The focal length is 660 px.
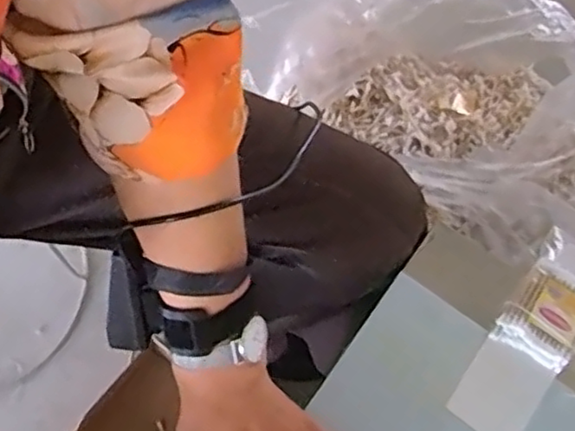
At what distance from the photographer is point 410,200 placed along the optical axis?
0.534m

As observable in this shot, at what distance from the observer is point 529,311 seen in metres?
0.528

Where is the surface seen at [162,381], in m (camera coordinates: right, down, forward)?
(-0.172, 0.228, 0.900)

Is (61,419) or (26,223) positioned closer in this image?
(26,223)

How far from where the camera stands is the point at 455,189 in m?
0.723

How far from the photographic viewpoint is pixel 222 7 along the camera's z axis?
311mm

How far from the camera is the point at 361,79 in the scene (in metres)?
0.862

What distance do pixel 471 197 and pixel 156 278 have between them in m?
0.451

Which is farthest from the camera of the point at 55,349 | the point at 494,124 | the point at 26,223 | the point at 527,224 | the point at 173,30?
the point at 55,349

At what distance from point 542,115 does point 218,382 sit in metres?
0.499

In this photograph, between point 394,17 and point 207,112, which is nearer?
point 207,112

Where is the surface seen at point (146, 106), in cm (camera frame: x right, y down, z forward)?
(-6.9, -5.4, 32.0)

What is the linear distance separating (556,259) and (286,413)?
0.265 m

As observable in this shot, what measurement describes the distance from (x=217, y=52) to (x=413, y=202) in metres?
0.259

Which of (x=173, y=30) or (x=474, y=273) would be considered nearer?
(x=173, y=30)

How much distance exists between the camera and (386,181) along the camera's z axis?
0.531m

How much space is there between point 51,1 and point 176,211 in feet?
0.434

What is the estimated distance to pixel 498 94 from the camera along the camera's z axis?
88.2 centimetres

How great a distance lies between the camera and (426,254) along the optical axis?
0.552 m

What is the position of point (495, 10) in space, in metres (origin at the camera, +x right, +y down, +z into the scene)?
(0.229, -0.225, 0.732)

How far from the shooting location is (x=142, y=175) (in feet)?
1.128

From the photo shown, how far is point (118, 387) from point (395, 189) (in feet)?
1.825

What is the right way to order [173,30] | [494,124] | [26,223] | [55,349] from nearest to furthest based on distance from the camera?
[173,30] < [26,223] < [494,124] < [55,349]
